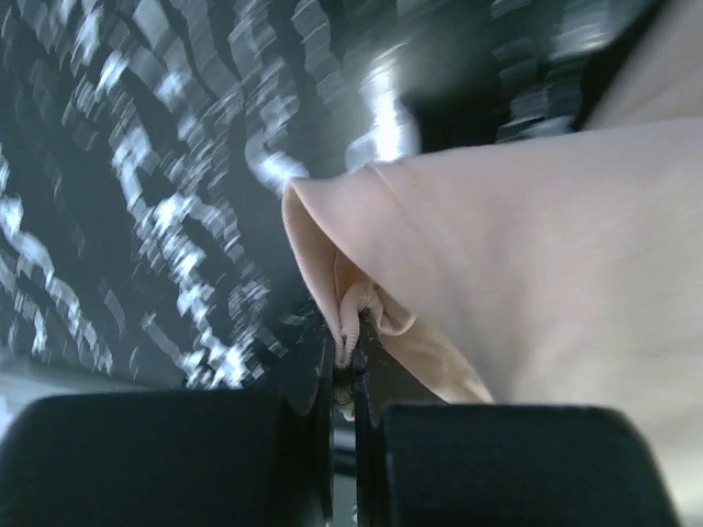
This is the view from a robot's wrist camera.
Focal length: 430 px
Q1. closer to camera: the point at (x=196, y=203) or the point at (x=439, y=96)?
A1. the point at (x=439, y=96)

Q2. If you stretched a string from the point at (x=439, y=96) straight to the point at (x=424, y=370), how long would it be? A rough figure will do. Spell it out.
A2. five inches

Q3. Need depth of the point at (x=424, y=370) from the camera. A rough figure will do. Spell it out.
A3. seven inches

Q4. I need to know which of the point at (x=208, y=384) and the point at (x=253, y=301) is farther from the camera.
A4. the point at (x=208, y=384)

Q5. the point at (x=20, y=81) vs the point at (x=433, y=83), which is further away
A5. the point at (x=20, y=81)

Q6. From the point at (x=433, y=83), how far is the point at (x=20, y=81)? A rough figure will do. Spell it out.
A6. nine inches

Q7. In the actual world, the point at (x=208, y=384) is how far from the point at (x=253, y=301)? A rough figure will do. Spell it out.
A7. four inches

